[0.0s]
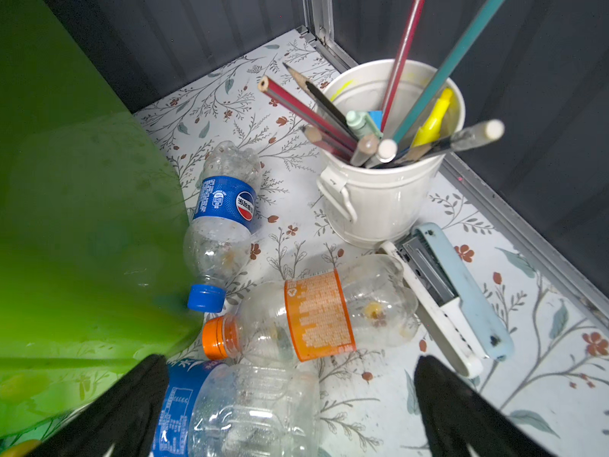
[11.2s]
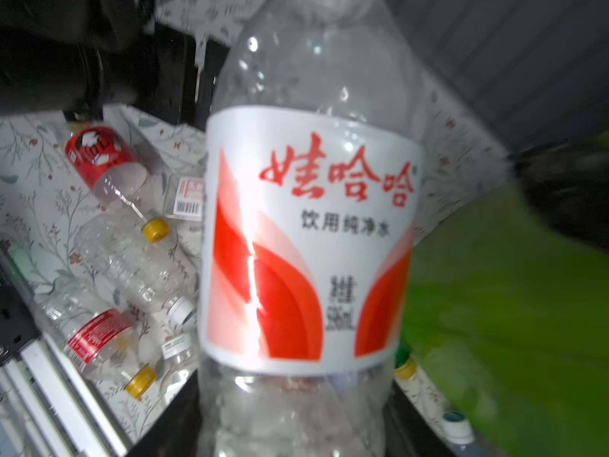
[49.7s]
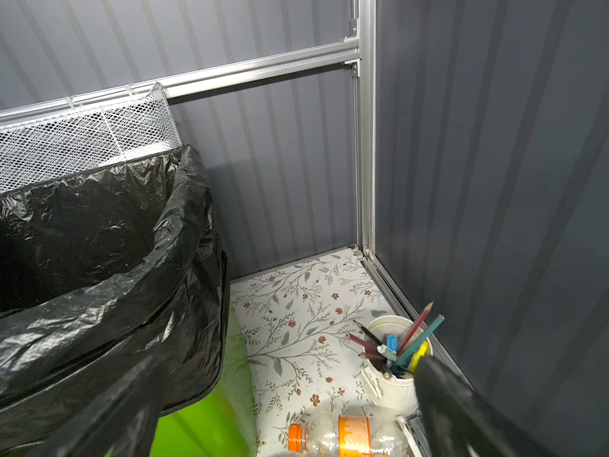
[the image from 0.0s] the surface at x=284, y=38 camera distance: 42.2 centimetres
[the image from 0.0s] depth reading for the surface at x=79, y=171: 15.0 centimetres
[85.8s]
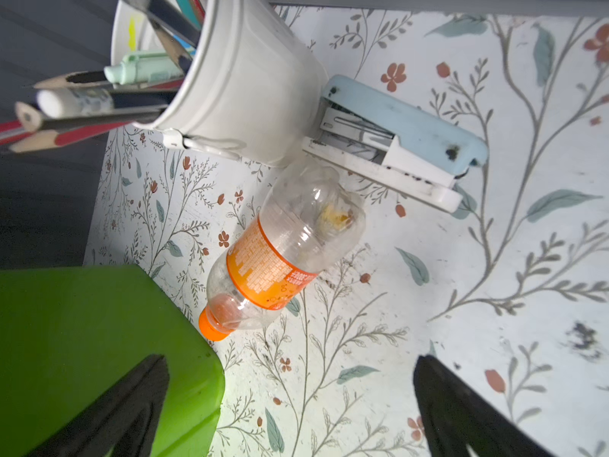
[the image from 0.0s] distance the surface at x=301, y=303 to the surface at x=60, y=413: 24.1 centimetres
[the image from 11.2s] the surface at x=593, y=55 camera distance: 36.1 centimetres
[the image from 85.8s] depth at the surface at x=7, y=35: 29.9 centimetres
